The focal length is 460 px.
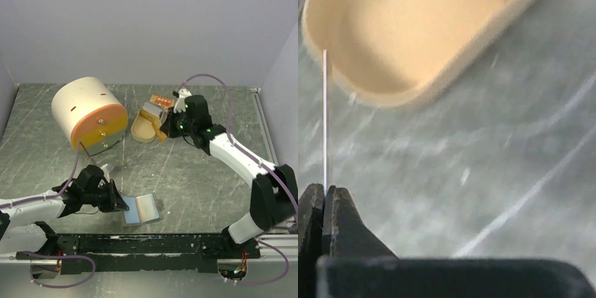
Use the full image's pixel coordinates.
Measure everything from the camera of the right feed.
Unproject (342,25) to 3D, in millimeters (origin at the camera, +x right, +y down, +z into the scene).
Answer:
(-73, -86, 308)

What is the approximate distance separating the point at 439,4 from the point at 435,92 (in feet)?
0.199

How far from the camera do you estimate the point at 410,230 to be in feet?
0.984

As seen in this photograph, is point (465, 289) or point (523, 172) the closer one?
point (465, 289)

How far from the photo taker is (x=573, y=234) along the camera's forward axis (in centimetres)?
28.7

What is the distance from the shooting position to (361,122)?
310 mm

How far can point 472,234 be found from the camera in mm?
295

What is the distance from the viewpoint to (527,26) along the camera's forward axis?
0.986 feet

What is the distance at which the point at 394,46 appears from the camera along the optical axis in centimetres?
30.5

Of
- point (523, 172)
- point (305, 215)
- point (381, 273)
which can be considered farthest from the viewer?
point (523, 172)

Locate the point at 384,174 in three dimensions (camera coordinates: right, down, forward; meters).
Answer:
(-0.043, 0.017, 0.305)

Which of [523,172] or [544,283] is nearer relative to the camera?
[544,283]

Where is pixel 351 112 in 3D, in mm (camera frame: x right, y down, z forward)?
(-67, -25, 312)

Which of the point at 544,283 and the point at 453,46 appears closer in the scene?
the point at 544,283

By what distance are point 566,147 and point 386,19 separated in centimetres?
14.0

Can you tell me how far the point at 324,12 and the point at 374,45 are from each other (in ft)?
0.131

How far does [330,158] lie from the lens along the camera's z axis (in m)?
0.311

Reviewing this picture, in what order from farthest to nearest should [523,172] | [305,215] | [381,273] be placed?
1. [523,172]
2. [305,215]
3. [381,273]

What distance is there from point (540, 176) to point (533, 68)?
2.62 inches

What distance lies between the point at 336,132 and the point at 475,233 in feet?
0.376

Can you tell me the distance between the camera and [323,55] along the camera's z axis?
0.949ft

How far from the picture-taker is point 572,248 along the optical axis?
287 millimetres

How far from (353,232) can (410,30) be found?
0.225 metres
